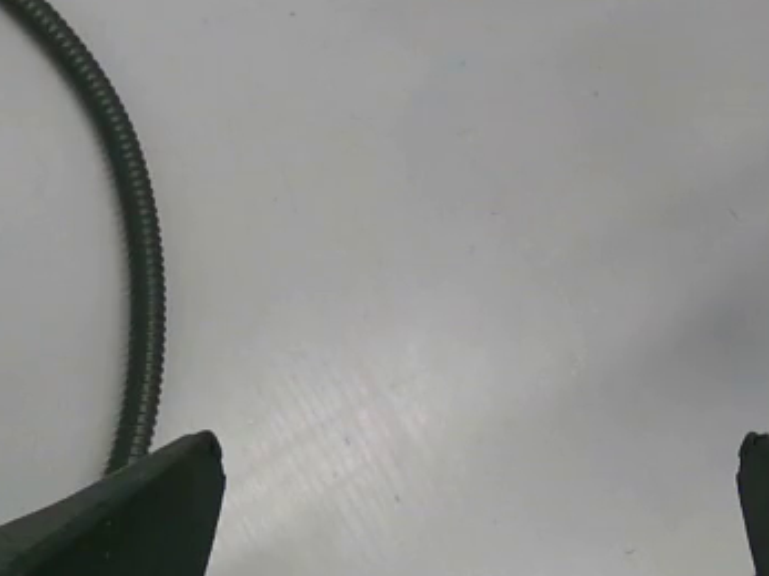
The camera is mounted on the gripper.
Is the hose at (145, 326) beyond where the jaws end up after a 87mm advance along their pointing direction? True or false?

True.

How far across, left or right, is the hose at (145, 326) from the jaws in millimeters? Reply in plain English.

The lateral offset of the hose at (145, 326) from the gripper fingertips is 134mm to the left.

